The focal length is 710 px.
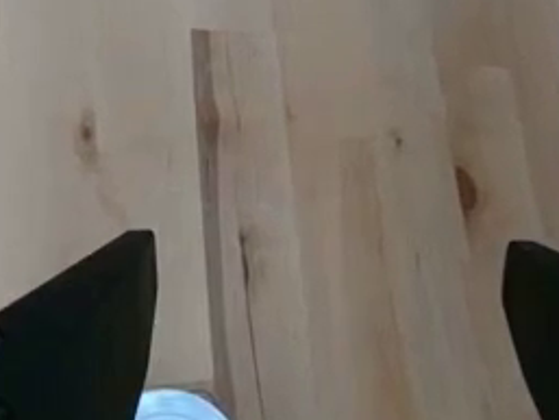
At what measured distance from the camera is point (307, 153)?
13.51 inches

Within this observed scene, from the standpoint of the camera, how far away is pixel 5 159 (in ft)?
1.00

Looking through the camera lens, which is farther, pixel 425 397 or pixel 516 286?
pixel 425 397

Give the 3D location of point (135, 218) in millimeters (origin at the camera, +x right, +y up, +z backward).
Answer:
(-64, -3, -313)

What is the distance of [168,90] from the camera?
0.33m

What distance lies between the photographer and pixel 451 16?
388mm

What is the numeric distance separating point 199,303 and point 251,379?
0.04 m

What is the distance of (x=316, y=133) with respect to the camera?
34.7 cm

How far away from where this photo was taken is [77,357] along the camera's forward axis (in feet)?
0.24

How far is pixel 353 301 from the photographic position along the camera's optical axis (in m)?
0.33

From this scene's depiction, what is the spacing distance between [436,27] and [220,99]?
0.431ft

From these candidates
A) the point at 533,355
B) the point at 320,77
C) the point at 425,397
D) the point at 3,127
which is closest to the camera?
the point at 533,355

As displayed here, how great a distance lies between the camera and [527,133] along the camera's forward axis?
1.248ft

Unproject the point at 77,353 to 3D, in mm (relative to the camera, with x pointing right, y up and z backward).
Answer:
(-21, -15, -74)

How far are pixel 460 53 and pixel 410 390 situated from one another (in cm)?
18.0

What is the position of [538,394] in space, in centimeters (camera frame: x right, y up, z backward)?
(3.5, -2.5, -9.9)

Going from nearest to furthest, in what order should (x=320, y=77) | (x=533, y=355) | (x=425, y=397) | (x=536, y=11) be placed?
(x=533, y=355)
(x=425, y=397)
(x=320, y=77)
(x=536, y=11)

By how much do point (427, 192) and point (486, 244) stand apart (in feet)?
0.13

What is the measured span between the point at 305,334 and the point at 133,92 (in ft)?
0.45

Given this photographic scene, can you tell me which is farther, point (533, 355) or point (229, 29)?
point (229, 29)

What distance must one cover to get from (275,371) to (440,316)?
0.278 ft

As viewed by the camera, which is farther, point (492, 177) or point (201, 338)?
point (492, 177)

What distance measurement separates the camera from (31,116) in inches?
12.27
